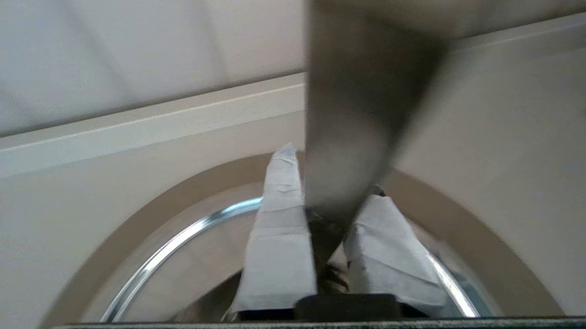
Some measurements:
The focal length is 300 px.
- camera depth of the spot at pixel (504, 166): 22.8 centimetres.
- depth reading for the spot at pixel (200, 130): 26.2 centimetres.
- nearer of the spot at pixel (42, 188) and the spot at pixel (136, 295): The spot at pixel (136, 295).
- viewer distance to the spot at pixel (16, 202): 23.4 centimetres.
